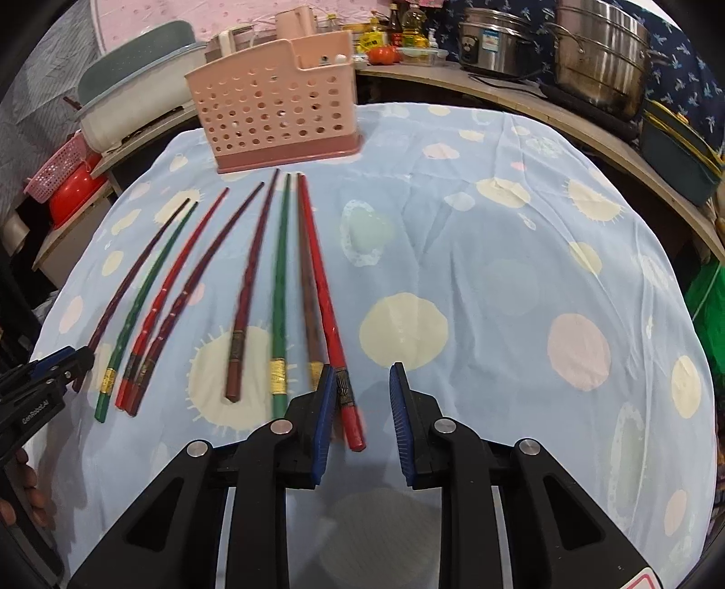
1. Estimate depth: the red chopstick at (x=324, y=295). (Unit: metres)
0.163 metres
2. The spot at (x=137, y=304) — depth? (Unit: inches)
6.8 inches
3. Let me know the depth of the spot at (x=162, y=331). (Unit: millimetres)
156 millimetres
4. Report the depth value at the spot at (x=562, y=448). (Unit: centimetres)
9.8 centimetres
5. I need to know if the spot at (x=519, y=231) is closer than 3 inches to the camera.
No
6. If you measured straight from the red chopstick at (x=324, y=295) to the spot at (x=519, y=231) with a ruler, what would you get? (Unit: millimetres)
146 millimetres
